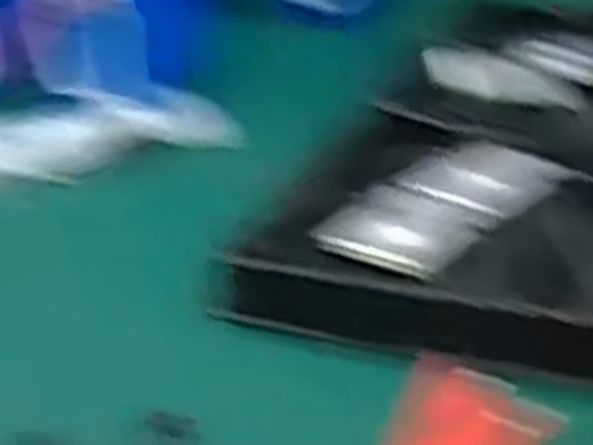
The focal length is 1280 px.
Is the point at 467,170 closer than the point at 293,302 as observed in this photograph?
No

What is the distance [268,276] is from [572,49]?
389 millimetres

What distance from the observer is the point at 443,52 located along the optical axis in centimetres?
99.2

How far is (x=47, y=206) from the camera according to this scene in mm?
903

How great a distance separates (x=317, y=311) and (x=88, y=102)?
33.1cm

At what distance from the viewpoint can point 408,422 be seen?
644 mm

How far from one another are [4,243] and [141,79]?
0.201 m

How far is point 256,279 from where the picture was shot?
0.749m

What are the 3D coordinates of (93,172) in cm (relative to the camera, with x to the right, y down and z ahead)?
(-14.7, -3.6, 93.8)

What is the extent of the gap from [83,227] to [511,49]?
0.361 m

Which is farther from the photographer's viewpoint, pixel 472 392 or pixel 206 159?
pixel 206 159

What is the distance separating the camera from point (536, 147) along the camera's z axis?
873 millimetres

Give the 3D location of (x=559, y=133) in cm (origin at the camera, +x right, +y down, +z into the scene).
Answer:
(17.9, -6.1, 86.4)

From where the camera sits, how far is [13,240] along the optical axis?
0.874m

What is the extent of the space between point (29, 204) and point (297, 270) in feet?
0.826

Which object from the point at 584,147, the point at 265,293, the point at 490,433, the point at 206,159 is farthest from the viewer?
the point at 206,159

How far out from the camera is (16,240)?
2.862 feet

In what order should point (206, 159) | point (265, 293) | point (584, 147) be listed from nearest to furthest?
point (265, 293) < point (584, 147) < point (206, 159)

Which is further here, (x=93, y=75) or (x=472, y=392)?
(x=93, y=75)

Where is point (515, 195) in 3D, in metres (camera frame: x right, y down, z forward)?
(0.142, -0.017, 0.826)

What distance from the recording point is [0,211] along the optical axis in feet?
2.939

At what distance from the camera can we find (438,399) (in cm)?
64.8
